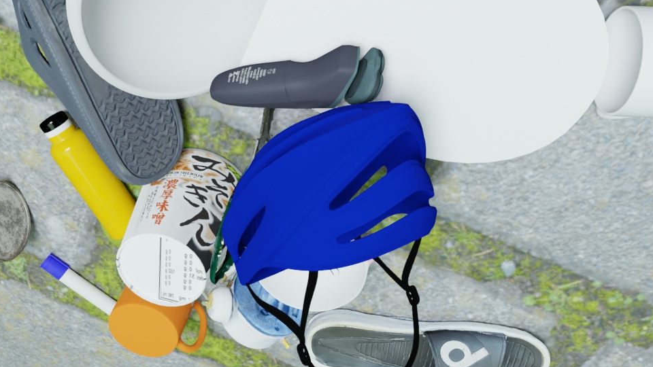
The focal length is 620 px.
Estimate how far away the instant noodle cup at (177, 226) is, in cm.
61.6
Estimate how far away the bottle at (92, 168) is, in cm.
65.2
